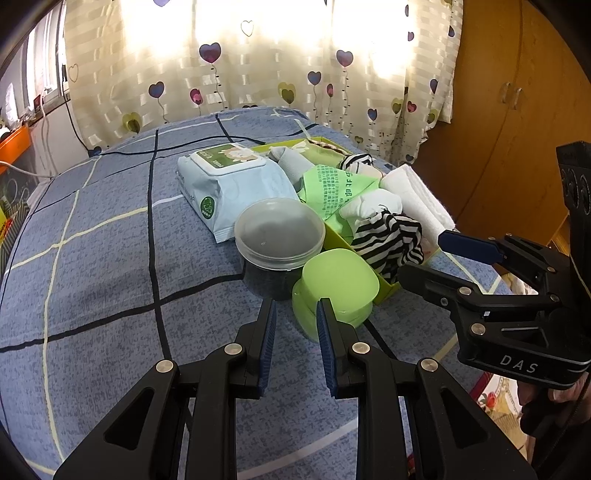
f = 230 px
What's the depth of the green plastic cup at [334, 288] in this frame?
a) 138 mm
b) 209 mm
a)
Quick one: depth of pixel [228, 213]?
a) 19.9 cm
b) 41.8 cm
a)
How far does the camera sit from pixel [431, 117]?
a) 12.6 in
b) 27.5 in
b)
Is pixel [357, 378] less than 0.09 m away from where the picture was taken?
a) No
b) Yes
b)
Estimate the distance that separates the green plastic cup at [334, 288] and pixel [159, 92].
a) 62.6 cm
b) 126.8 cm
a)
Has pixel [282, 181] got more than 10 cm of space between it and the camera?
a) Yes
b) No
a)
